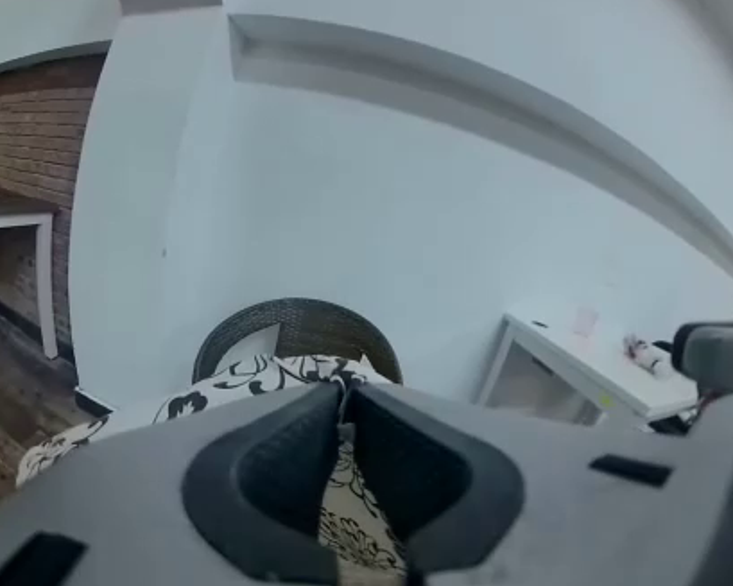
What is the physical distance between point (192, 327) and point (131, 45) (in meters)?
0.97

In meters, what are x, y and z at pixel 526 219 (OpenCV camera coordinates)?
(0.570, -0.242, 0.870)

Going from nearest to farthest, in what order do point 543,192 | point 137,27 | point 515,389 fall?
point 137,27
point 543,192
point 515,389

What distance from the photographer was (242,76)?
64.1 cm

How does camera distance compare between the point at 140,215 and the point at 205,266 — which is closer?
the point at 140,215

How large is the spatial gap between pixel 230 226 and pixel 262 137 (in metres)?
0.31

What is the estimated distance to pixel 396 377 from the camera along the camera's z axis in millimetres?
700

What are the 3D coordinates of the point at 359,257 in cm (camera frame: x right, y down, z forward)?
(-2.2, -11.3, 85.4)

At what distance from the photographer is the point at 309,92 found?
68.4 cm

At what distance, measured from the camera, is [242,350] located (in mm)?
858

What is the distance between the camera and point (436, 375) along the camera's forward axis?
3.317ft

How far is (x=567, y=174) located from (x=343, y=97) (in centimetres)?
86.4

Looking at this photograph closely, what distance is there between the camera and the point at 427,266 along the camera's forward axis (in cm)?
88.3

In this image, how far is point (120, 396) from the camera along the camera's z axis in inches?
29.30

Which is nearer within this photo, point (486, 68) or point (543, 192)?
point (486, 68)

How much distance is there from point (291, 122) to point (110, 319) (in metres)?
0.87

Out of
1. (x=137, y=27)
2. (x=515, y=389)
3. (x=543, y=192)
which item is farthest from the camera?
(x=515, y=389)

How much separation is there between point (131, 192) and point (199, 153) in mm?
230

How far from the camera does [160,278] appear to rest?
2.094ft

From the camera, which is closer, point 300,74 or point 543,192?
point 300,74

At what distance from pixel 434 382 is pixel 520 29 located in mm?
1244

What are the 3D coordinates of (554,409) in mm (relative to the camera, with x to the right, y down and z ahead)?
(868, 563, 1121)

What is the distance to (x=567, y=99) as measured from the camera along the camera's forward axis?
2.022ft
